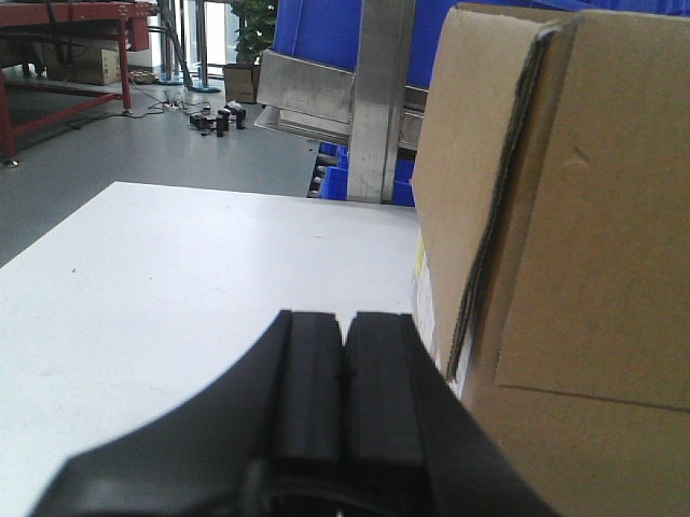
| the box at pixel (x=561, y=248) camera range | 18.6 cm |
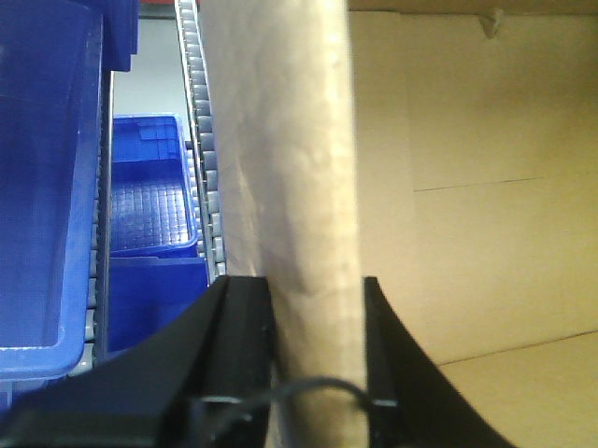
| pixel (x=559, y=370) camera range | 33.1 cm |
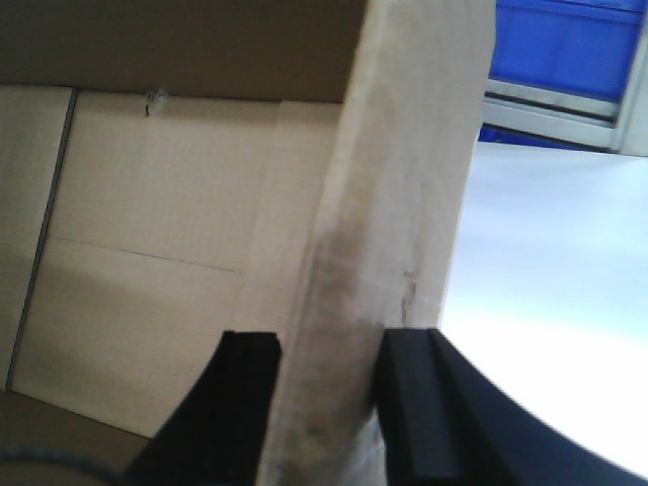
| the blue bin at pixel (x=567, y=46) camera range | 79.1 cm |
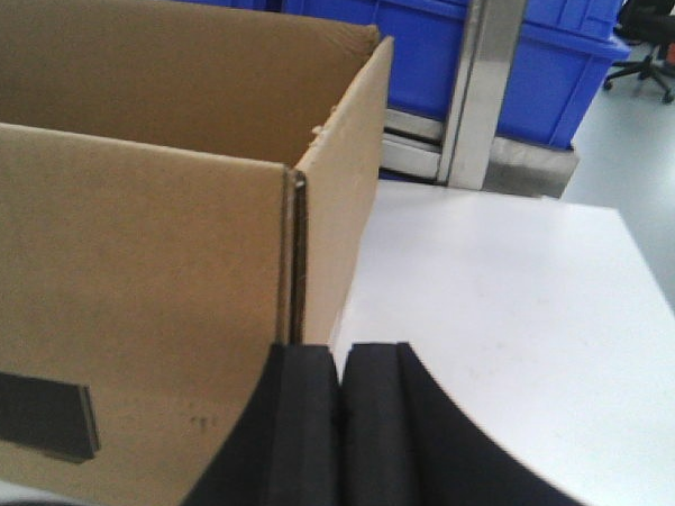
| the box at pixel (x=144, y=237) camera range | 22.3 cm |
